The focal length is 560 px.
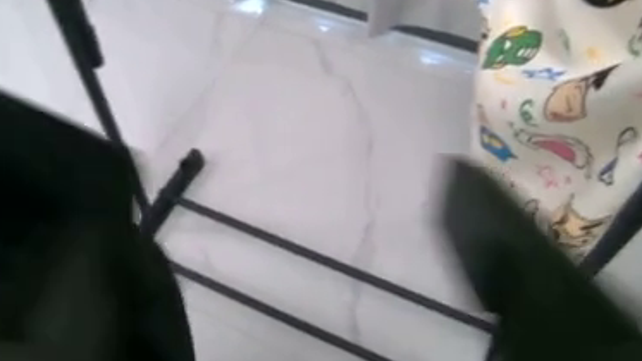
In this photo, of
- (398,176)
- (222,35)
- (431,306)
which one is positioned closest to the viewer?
(431,306)

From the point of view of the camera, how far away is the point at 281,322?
106.3 cm

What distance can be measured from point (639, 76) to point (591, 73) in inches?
1.63

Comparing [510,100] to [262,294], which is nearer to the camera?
[510,100]

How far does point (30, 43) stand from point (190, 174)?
27.42 inches

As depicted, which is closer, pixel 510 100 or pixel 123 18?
pixel 510 100

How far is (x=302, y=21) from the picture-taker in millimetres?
1561

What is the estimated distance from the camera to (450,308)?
1.086m

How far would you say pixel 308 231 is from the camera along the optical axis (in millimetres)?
1186

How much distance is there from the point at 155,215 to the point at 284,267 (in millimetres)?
297

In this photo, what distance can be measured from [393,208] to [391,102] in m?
0.307

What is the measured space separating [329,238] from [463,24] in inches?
26.75

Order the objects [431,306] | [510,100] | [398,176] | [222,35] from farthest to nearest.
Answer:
[222,35], [398,176], [431,306], [510,100]

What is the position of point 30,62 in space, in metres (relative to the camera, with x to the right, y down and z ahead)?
(-0.800, -0.326, 1.444)

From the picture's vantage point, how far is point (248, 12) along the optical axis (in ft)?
5.177

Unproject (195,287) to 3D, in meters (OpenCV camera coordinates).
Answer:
(-0.253, 0.217, 1.094)

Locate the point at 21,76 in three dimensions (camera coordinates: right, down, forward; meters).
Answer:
(-0.808, -0.283, 1.414)

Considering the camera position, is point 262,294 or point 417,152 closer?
point 262,294

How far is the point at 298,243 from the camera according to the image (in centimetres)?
117.0

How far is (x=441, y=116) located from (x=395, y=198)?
0.267 m

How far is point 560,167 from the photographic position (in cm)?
47.5

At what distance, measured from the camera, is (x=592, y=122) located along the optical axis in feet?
1.385

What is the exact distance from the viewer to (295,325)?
105.8cm
